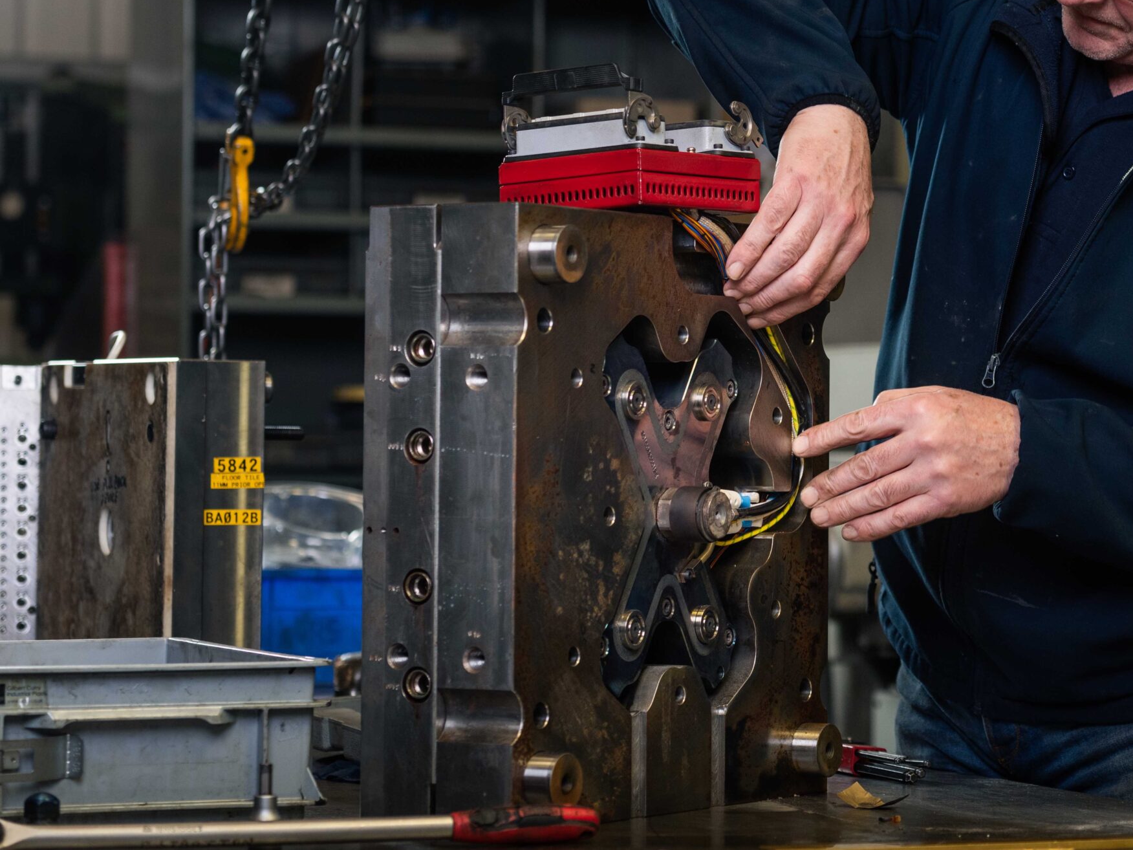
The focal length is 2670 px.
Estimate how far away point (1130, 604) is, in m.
1.924
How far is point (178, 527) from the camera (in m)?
1.896
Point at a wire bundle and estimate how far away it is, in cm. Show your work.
Position in the image: (778, 356)
Opposite edges: (709, 217), (791, 508)
Size in pixels = sqrt((791 - 709)^2 + (508 - 217)^2) = 302 px
Real size ≈ 19.9 cm
Depth = focal length * real size / size in pixels = 2670 * 19.9 / 302 = 175.9 cm
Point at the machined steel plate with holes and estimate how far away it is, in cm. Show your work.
Position in the image: (577, 521)
Opposite edges: (522, 208), (631, 814)
Size in pixels = sqrt((631 - 522)^2 + (814 - 208)^2) = 616 px
Real size ≈ 37.8 cm
Depth = focal length * real size / size in pixels = 2670 * 37.8 / 616 = 163.8 cm
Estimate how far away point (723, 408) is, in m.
1.779
